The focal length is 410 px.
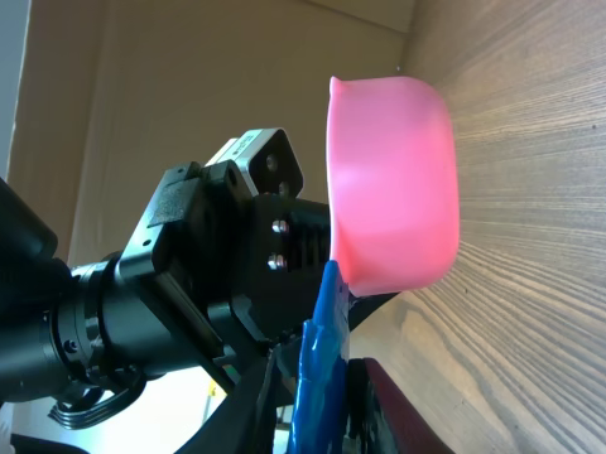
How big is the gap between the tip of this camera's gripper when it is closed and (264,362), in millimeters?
15

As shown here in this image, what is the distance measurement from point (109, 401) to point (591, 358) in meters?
0.299

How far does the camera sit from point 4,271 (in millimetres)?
159

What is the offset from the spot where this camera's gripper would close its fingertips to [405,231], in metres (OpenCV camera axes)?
(0.025, -0.034, 0.016)

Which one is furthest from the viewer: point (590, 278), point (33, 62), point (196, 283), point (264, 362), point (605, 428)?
point (33, 62)

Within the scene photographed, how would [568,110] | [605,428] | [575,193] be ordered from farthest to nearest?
[568,110]
[575,193]
[605,428]

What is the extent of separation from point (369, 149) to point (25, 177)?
89.7 centimetres

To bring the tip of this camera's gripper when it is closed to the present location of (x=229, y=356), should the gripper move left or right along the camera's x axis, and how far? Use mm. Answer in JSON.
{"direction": "left", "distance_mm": 30}

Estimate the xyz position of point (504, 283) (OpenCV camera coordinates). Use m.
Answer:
(0.192, 0.054, 0.382)

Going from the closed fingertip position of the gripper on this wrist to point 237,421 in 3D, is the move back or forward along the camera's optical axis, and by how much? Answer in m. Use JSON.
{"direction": "back", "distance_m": 0.031}

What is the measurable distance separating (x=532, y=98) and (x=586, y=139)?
9.8cm

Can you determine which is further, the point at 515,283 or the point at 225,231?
the point at 515,283

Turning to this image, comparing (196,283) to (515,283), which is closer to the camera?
(196,283)

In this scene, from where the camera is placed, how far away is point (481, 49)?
52.2 centimetres

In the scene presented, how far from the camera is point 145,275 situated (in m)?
0.130

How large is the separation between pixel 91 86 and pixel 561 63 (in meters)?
0.783

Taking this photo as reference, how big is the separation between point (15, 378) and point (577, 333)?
1.115 ft

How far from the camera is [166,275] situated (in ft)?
0.438

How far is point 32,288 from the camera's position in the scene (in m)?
0.170

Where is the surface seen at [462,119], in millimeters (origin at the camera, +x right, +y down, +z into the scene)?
(212, -143, 532)

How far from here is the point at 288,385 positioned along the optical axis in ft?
0.545

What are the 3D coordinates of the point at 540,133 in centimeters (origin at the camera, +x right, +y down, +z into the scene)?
(22.3, -8.8, 37.4)

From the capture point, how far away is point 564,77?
357mm

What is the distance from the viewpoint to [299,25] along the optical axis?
2.661ft

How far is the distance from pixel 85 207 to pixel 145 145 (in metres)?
0.175

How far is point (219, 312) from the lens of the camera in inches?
5.45

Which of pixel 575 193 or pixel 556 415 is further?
pixel 575 193
